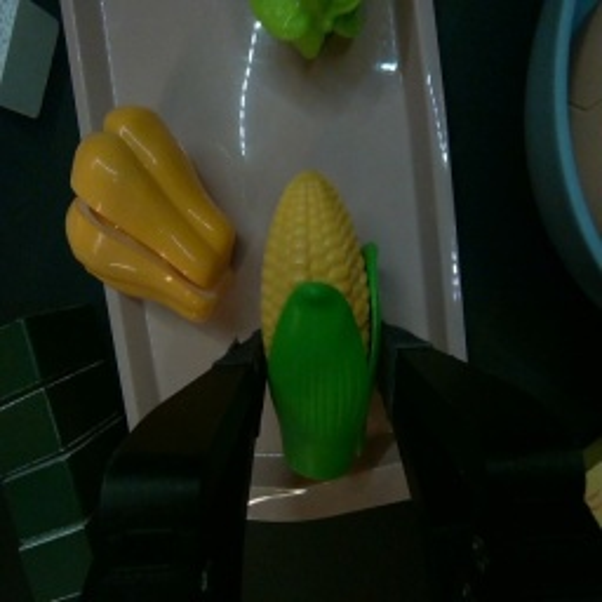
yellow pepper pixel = (x=146, y=208)
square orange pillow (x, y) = No square orange pillow in view.
